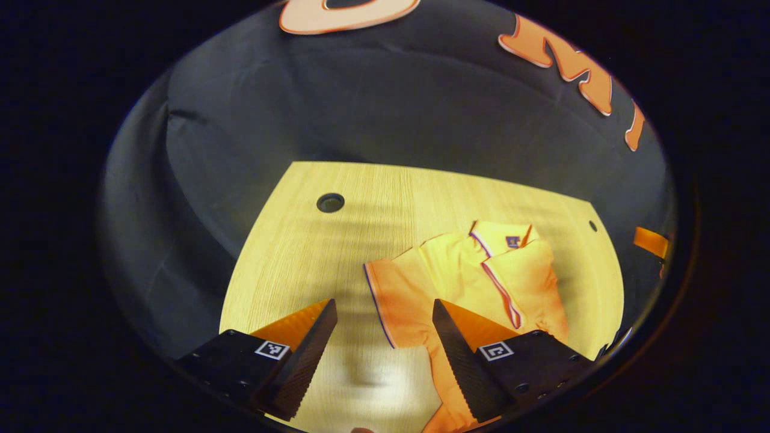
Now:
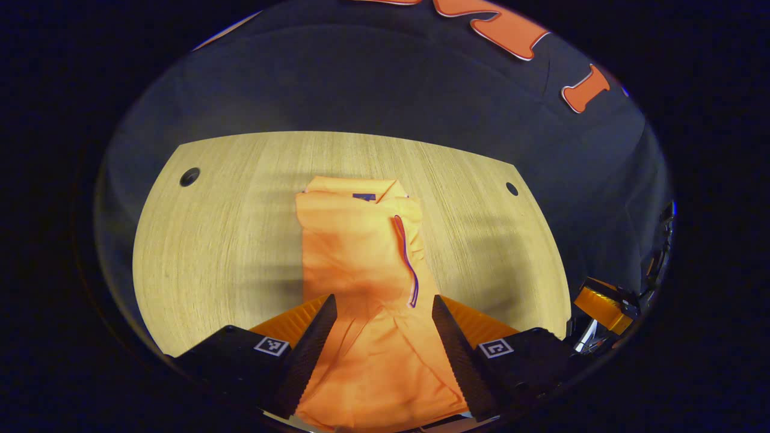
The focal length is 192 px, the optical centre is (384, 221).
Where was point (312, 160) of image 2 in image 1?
[461, 201]
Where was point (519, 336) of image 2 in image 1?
on the gripper
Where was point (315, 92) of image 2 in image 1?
[463, 135]
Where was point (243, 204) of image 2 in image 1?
[409, 242]
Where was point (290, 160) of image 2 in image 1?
[441, 200]
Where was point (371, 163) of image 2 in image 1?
[505, 207]
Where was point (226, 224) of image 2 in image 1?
[393, 262]
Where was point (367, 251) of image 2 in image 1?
[531, 283]
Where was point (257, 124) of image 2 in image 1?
[397, 157]
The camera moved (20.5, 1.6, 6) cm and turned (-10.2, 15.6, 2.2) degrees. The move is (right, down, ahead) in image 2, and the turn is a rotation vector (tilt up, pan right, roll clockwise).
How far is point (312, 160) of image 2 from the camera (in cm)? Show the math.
In image 1: (461, 201)
Lens distortion: too large to triangulate
Depth by eye: about 36.2 cm
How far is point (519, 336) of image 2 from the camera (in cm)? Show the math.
In image 1: it moves with the camera, so can't triangulate
Depth by eye: about 6.5 cm
